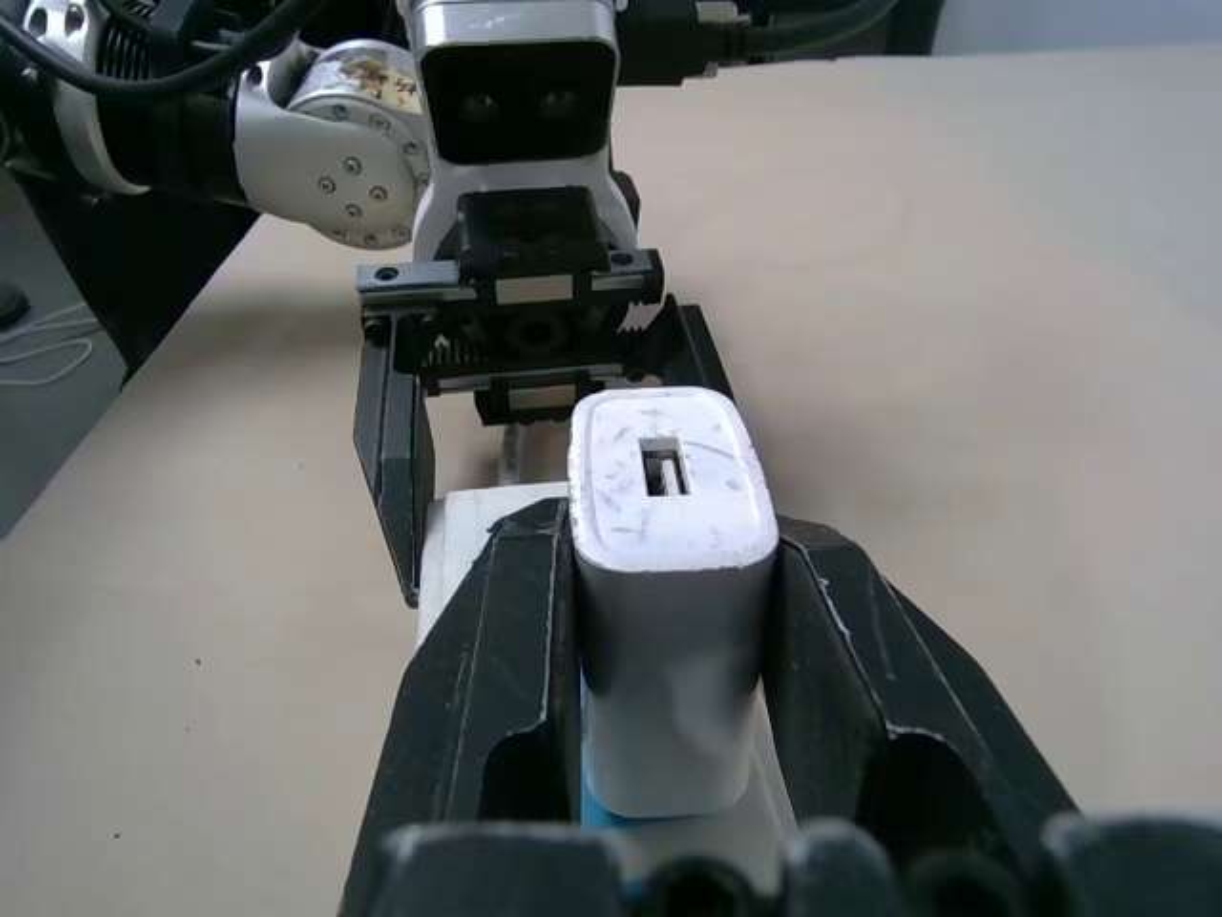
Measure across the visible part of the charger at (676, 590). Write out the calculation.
Actual size: about 5.7 cm
Edges: (667, 388), (687, 816)
Apparent size = sqrt((687 - 667)^2 + (816 - 388)^2) = 428 px
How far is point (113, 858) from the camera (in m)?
0.137
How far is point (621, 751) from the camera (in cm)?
9.3
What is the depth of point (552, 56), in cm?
14.9
